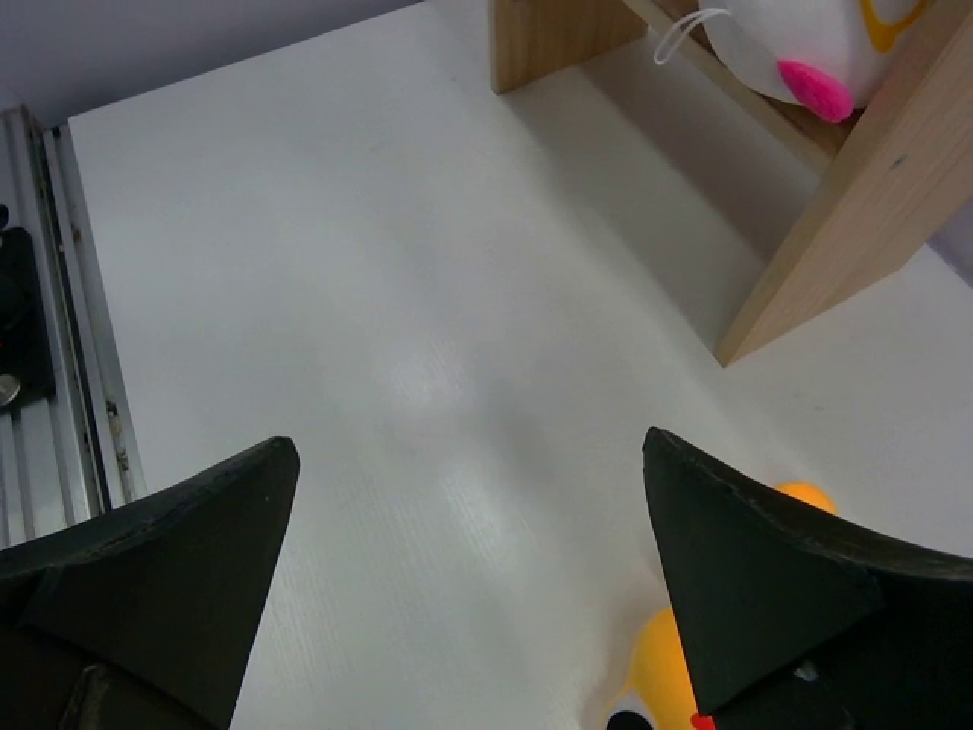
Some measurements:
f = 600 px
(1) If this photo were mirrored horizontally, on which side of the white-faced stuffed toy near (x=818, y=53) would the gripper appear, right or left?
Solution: right
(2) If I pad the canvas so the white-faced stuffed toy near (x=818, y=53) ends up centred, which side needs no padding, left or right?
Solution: left
